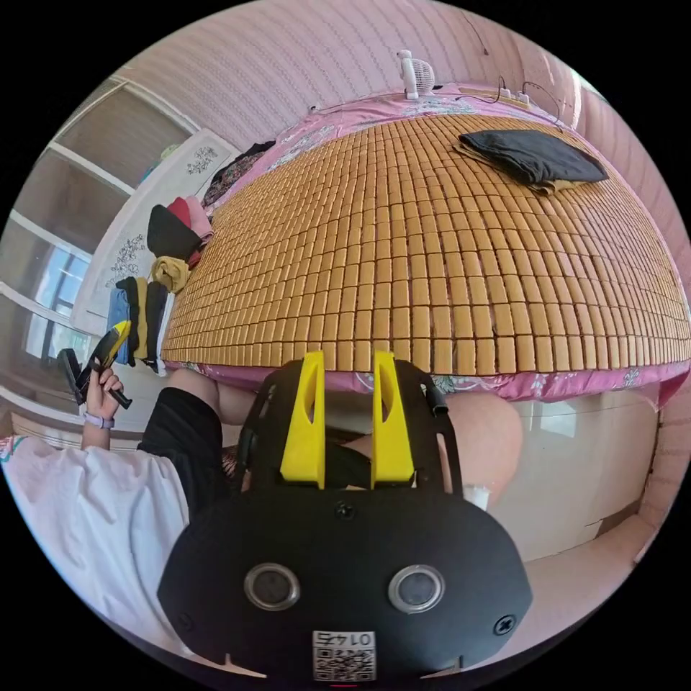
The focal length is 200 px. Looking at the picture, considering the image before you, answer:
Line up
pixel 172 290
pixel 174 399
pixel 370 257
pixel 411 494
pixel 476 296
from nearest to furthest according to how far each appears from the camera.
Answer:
pixel 411 494 → pixel 476 296 → pixel 370 257 → pixel 174 399 → pixel 172 290

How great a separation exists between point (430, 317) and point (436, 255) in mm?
94

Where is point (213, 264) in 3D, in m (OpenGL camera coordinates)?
(-0.443, 0.288, -0.548)

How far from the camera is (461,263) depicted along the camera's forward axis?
0.23 metres

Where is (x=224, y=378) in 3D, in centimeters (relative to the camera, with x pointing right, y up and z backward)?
(-30.1, -6.5, -44.3)

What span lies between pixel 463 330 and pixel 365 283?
0.484 ft

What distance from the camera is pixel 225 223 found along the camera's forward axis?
2.046 ft

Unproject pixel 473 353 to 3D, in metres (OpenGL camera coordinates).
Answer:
(0.139, -0.001, -0.199)

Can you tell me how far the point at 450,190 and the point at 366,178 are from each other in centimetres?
19.9

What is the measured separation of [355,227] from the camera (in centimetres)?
31.6

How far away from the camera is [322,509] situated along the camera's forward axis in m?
0.04

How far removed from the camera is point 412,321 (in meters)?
0.24

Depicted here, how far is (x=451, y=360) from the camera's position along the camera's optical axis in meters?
0.21

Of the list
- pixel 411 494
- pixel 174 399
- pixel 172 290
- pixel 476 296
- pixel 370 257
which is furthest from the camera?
pixel 172 290

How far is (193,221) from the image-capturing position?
0.60 metres

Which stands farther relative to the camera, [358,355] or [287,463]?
[358,355]

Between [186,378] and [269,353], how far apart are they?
1.254 feet

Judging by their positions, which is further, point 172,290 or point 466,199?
point 172,290

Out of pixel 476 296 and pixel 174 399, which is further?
pixel 174 399

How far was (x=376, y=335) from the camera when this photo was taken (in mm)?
252

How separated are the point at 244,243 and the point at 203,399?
45.8 cm

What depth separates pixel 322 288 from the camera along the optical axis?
31.0cm
